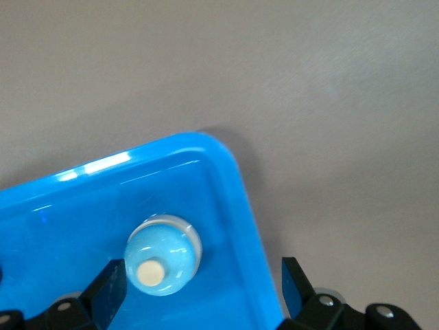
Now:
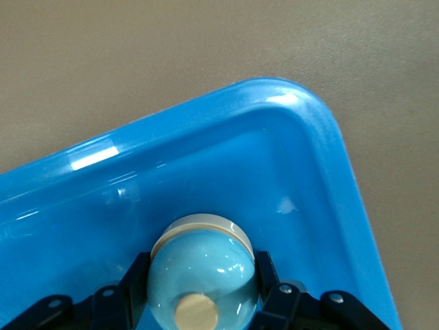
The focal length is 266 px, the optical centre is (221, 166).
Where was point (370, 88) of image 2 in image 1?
[273, 135]
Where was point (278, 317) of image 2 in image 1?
on the gripper
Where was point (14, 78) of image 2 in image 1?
[39, 115]
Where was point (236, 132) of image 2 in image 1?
[180, 161]
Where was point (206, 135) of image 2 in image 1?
[157, 163]
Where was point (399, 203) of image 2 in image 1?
[292, 214]
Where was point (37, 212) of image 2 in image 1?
[51, 205]
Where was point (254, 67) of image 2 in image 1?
[196, 117]
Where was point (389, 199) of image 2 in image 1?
[286, 211]
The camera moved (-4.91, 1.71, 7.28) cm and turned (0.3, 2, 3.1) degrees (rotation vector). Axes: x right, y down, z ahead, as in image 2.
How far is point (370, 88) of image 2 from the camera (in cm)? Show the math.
Match in image 1: (273, 135)
Lens distortion: small
With the camera's turn undone = (273, 135) rotated by (-0.3, -2, -3.1) degrees = (262, 134)
Disparity in x = 262 - 370 = -108 px
Pixels from centre = 262 - 221 = 41 px
Depth = (focal length · move right - pixels from centre · move ahead) / disparity = (266 · (-4.91) - 41 · 7.28) / (-108) = (-1306.06 - 298.48) / (-108) = -1604.54 / (-108) = 14.9 cm
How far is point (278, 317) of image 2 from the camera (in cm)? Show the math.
Match in image 1: it moves with the camera, so can't triangulate
Estimated depth ≈ 8.8 cm
